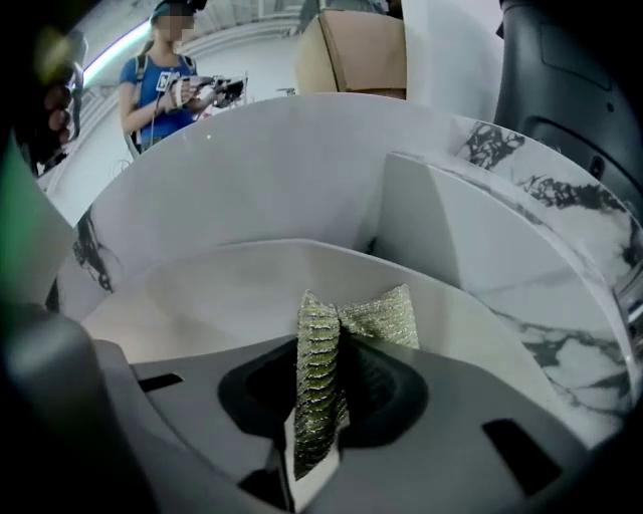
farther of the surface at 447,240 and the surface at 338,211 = the surface at 338,211
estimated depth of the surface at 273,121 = 66mm
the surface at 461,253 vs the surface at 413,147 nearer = the surface at 461,253
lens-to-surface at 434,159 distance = 107mm
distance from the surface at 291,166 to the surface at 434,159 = 128mm
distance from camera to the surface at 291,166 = 87mm
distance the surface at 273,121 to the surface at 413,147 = 108mm
